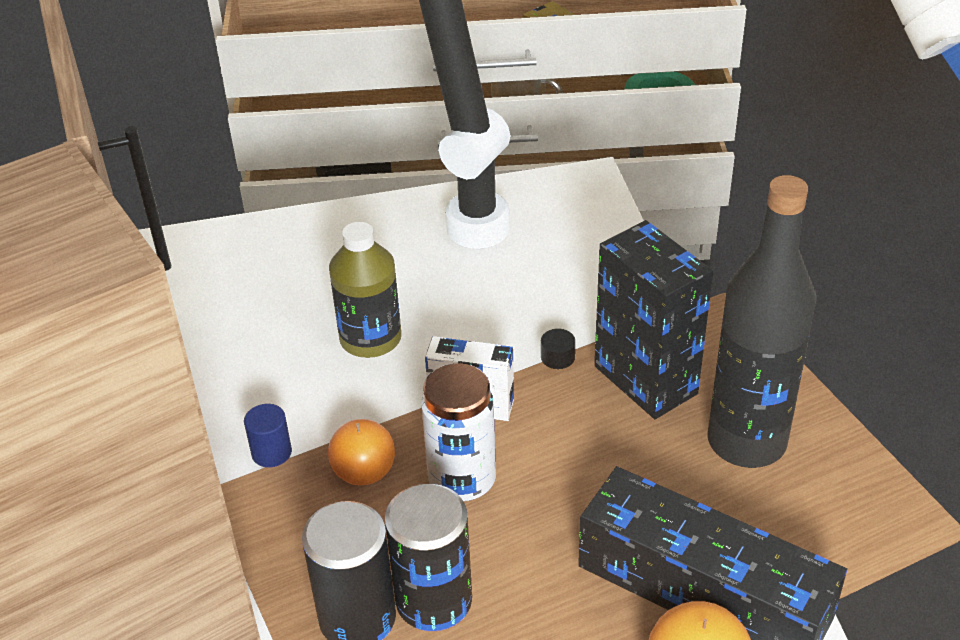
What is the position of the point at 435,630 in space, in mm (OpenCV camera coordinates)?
(-37, 261, 1100)

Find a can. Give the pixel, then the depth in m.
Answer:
[429,556], 1.029 m

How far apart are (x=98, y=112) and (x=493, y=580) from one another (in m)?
2.06

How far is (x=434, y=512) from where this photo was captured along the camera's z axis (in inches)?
41.11

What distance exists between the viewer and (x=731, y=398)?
117.7 centimetres

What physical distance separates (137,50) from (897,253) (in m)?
1.77

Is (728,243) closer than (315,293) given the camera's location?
No

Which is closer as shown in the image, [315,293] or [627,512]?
[627,512]

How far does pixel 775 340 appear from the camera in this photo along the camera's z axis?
1111 millimetres

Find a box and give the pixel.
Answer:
[706, 560]

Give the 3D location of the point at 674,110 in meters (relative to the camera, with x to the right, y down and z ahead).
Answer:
(0.304, -0.327, 2.046)

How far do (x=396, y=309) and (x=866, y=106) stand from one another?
179.9 centimetres

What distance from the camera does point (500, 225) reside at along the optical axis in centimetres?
145.5

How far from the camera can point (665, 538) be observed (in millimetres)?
1080

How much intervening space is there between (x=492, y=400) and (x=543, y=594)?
6.82 inches

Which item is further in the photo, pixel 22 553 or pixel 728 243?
pixel 728 243

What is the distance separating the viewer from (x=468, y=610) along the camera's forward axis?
3.652ft

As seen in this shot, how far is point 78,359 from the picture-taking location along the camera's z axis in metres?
0.81

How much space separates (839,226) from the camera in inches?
99.45
